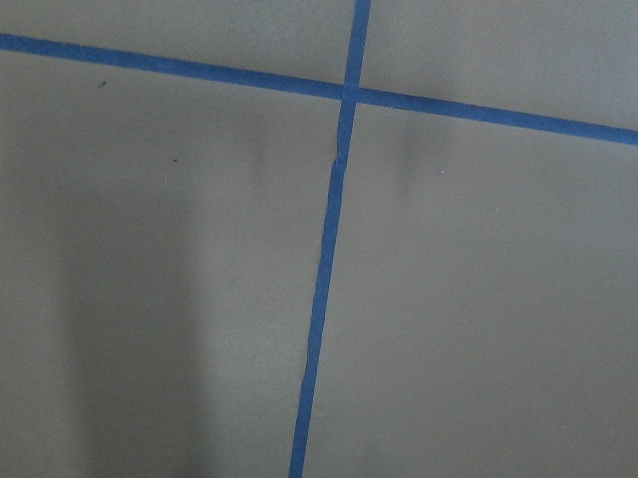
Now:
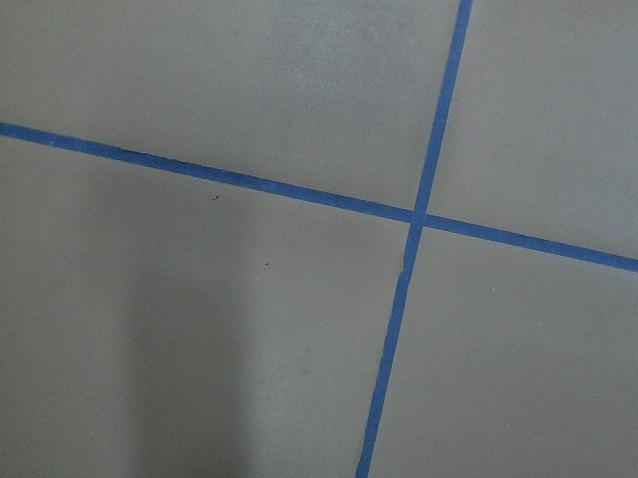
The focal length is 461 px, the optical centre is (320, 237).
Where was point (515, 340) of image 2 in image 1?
[469, 227]
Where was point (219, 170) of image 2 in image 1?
[104, 49]
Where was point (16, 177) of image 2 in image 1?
out of view
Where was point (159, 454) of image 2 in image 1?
[79, 385]
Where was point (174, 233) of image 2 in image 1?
[60, 131]
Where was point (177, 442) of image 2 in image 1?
[99, 370]
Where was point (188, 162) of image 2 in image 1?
[65, 42]
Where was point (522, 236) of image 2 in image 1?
[472, 107]
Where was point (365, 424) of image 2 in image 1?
[308, 333]
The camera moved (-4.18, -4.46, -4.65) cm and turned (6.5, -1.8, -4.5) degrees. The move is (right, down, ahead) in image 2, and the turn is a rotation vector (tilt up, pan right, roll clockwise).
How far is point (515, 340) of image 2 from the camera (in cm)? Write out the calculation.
In image 1: (469, 227)
Lens distortion: small
Without the rotation = (469, 227) rotated by (-6.5, 1.8, 4.5) degrees = (484, 292)
Shift in y = 292 - 340 = -48 px
Pixels from centre = 292 - 237 = 55 px
Depth = (focal length · move down - pixels from centre · move ahead) / shift = (461 · (-4.46) - 55 · (-4.65)) / (-48) = (-2056.06 - (-255.75)) / (-48) = -1800.31 / (-48) = 37.5 cm
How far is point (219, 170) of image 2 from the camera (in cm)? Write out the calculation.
In image 1: (104, 49)
Lens distortion: small
Without the rotation = (104, 49) rotated by (-6.5, 1.8, 4.5) degrees = (142, 95)
Shift in x = 142 - 219 = -77 px
Pixels from centre = 142 - 320 = -178 px
Depth = (focal length · move right - pixels from centre · move ahead) / shift = (461 · (-4.18) - (-178) · (-4.65)) / (-77) = (-1926.98 - 827.7) / (-77) = -2754.68 / (-77) = 35.8 cm
